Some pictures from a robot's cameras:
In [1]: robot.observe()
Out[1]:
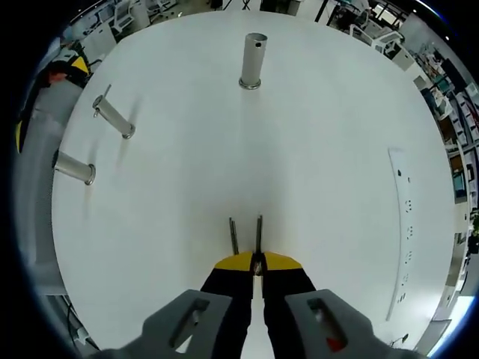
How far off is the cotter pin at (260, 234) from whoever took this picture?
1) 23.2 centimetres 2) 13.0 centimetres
2) 13.0 centimetres
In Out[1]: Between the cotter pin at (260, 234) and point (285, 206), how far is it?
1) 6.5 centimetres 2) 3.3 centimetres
2) 3.3 centimetres
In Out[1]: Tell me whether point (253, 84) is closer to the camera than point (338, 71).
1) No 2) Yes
2) Yes
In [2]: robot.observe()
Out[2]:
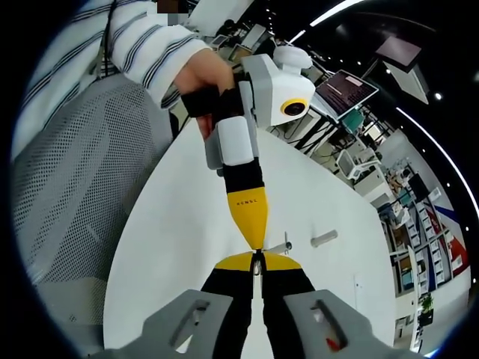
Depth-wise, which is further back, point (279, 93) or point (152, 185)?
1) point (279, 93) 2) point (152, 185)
2) point (152, 185)
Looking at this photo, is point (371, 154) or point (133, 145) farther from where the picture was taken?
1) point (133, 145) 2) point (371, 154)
2) point (371, 154)
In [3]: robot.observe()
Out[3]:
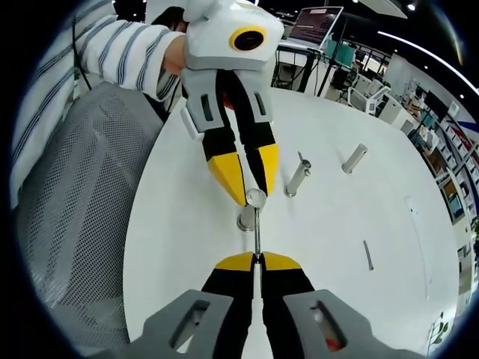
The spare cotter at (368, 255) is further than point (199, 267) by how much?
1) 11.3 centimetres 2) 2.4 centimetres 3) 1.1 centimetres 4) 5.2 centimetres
2) 2.4 centimetres
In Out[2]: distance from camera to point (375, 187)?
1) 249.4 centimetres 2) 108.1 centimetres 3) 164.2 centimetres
1) 249.4 centimetres
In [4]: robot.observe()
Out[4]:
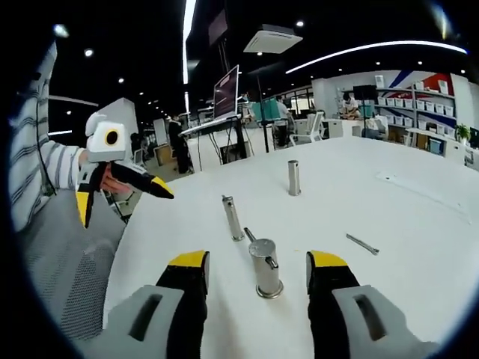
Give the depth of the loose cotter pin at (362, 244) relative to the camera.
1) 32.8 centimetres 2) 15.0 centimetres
2) 15.0 centimetres
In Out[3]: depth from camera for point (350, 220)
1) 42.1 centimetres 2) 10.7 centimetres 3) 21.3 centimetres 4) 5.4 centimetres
3) 21.3 centimetres
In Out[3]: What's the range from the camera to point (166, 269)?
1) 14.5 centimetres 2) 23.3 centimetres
1) 14.5 centimetres
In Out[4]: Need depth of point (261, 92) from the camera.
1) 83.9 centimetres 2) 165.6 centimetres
2) 165.6 centimetres
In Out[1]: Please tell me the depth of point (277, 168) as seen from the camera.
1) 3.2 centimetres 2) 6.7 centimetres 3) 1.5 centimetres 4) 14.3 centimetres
4) 14.3 centimetres
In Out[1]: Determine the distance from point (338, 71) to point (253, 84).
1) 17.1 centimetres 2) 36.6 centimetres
1) 17.1 centimetres
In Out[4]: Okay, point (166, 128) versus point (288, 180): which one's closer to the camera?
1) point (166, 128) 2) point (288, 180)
2) point (288, 180)
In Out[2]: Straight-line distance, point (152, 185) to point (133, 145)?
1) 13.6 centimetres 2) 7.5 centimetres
2) 7.5 centimetres
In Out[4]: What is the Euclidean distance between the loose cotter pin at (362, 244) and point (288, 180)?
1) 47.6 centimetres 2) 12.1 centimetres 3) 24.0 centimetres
3) 24.0 centimetres
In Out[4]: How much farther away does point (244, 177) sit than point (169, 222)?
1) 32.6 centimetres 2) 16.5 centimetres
2) 16.5 centimetres
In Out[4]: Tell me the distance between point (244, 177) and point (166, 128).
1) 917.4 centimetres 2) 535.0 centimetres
2) 535.0 centimetres
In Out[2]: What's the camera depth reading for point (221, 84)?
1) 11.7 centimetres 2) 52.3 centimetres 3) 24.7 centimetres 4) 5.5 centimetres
1) 11.7 centimetres
